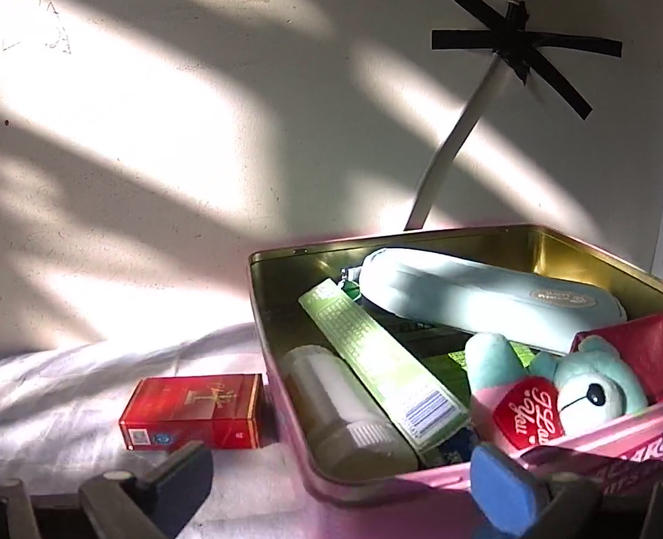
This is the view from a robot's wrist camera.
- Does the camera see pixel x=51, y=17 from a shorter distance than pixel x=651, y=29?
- Yes
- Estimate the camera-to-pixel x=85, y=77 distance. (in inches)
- 14.7 in
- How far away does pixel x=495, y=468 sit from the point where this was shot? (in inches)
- 4.5 in
